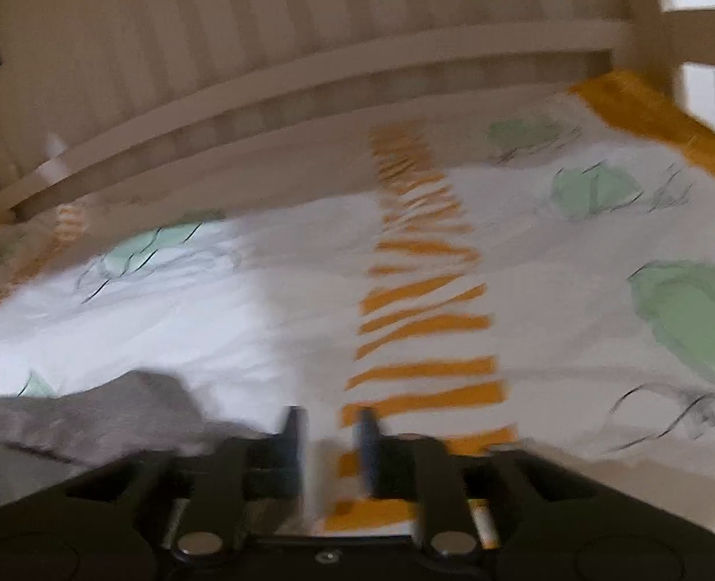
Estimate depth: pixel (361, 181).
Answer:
63.2 centimetres
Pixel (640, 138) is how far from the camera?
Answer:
50.9 centimetres
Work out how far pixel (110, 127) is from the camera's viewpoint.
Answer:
91.9 centimetres
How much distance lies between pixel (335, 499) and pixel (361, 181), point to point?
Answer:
51.2 centimetres
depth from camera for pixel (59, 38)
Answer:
79.3 centimetres
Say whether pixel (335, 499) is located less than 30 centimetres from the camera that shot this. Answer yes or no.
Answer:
Yes
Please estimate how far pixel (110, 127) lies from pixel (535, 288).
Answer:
106.8 centimetres
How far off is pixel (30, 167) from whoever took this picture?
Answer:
97.6 centimetres
